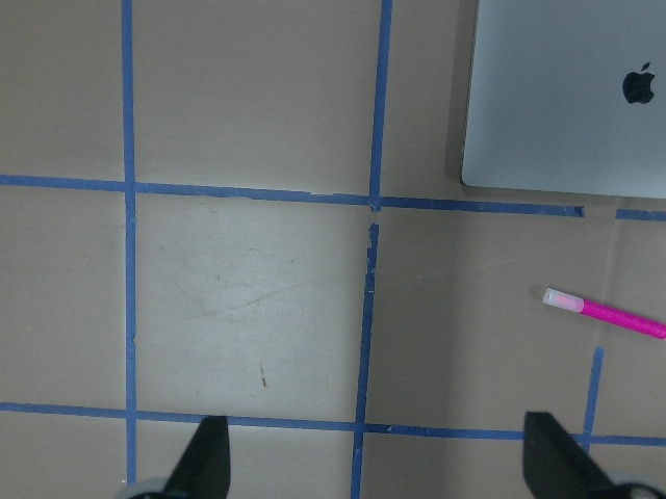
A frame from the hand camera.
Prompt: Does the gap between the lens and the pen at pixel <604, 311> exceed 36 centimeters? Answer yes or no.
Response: Yes.

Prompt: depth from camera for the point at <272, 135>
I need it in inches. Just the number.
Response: 18.2

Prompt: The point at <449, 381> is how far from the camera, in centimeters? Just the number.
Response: 50.1

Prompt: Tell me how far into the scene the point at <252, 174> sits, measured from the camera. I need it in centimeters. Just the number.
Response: 46.8

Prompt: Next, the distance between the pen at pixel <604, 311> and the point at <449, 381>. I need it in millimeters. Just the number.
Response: 168

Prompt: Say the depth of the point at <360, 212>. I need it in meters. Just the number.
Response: 0.473

